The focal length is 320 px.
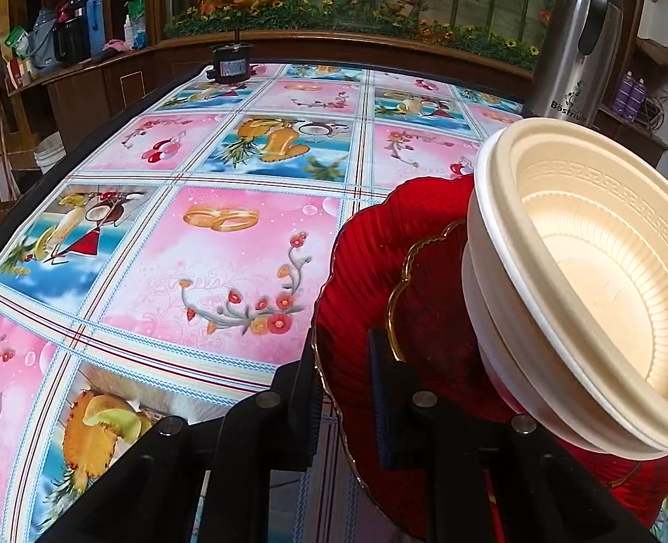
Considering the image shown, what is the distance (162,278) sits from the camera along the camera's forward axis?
169 millimetres

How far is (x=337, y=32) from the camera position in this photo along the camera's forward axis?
0.965 metres

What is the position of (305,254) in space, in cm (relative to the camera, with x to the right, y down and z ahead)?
(-1.7, -1.0, 18.8)

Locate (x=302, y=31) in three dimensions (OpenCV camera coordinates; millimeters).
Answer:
(-127, -874, 952)

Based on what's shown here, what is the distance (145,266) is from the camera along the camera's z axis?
0.174 metres

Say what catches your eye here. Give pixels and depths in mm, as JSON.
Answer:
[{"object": "steel flask", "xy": [577, 50], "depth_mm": 281}, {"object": "counter", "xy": [163, 203], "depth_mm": 214}, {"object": "cream bowls", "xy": [611, 287], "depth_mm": 132}, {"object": "table", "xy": [216, 276], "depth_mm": 173}]

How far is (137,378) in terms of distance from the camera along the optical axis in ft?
0.419

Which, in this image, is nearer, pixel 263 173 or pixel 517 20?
pixel 263 173

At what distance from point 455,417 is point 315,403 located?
0.120 ft

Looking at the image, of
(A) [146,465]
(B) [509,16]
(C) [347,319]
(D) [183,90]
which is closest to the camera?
(A) [146,465]

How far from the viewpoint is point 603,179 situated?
0.117 meters

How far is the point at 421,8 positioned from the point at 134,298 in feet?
4.313

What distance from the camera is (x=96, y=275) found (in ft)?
0.541

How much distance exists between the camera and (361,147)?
0.283m

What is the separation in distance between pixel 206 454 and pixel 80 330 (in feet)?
0.438

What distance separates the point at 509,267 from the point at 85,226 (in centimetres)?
26.6

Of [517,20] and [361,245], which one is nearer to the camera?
[361,245]

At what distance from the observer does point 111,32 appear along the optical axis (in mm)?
863
